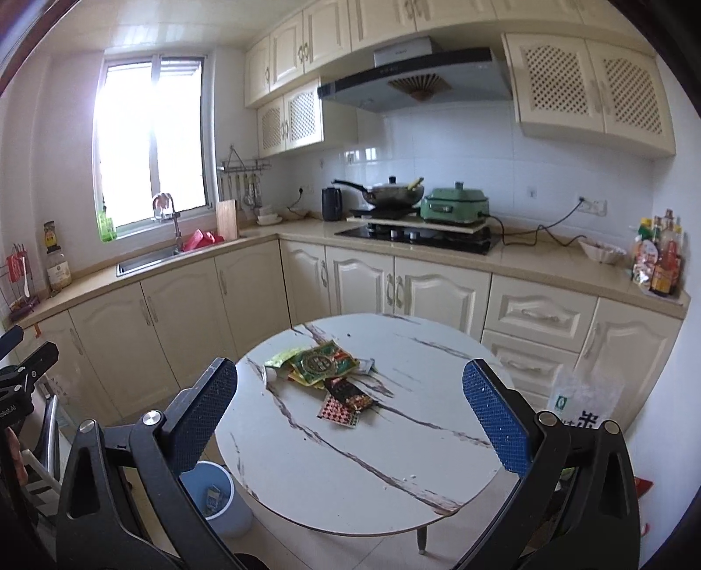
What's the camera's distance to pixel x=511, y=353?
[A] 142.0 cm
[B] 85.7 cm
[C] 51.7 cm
B
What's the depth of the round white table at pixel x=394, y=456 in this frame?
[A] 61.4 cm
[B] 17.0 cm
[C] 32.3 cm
C
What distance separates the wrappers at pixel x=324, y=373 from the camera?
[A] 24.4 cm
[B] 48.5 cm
B
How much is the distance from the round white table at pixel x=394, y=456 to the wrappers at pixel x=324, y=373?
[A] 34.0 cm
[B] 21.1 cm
B
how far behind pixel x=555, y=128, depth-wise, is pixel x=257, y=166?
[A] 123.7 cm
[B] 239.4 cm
A
